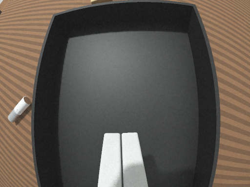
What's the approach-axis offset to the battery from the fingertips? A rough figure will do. 0.08 m
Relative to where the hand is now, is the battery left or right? left
